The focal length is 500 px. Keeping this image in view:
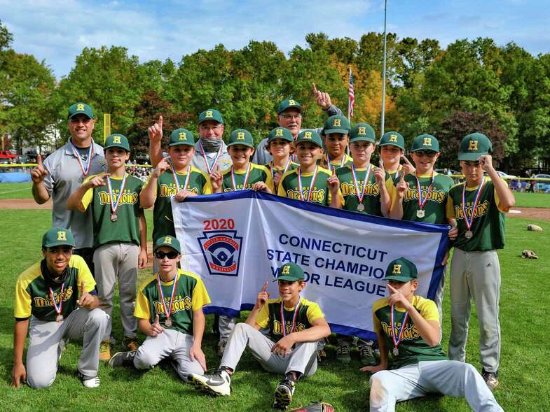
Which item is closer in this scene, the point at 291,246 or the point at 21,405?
the point at 21,405

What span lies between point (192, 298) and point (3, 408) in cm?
205

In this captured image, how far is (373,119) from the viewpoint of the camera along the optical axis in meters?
56.7

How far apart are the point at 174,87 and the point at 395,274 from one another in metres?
48.9

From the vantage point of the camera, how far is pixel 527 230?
708 inches

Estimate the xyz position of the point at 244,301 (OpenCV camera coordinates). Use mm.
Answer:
(-376, 1188, 6268)

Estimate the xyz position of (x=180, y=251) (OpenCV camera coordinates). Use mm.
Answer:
(-1074, 517, 5700)

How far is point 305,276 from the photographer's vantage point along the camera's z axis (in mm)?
6161

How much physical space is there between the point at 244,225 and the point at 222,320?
1227 mm

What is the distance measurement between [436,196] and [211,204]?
2696mm

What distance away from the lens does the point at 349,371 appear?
5.68 m

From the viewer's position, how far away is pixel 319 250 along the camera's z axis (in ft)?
20.1

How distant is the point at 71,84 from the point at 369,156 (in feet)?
165

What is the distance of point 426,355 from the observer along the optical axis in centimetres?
489

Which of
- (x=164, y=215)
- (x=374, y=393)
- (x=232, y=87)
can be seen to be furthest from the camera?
(x=232, y=87)

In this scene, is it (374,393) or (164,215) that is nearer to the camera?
(374,393)

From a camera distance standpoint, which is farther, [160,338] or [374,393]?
[160,338]

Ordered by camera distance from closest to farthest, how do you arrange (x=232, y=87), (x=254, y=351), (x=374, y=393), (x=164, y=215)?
(x=374, y=393) → (x=254, y=351) → (x=164, y=215) → (x=232, y=87)

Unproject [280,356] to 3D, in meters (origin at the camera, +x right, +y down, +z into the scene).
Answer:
(0.06, 1.59, 5.30)

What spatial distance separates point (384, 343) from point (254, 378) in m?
1.42

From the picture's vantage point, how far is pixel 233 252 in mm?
6308

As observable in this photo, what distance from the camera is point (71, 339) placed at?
6431mm

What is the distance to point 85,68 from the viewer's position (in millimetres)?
50801
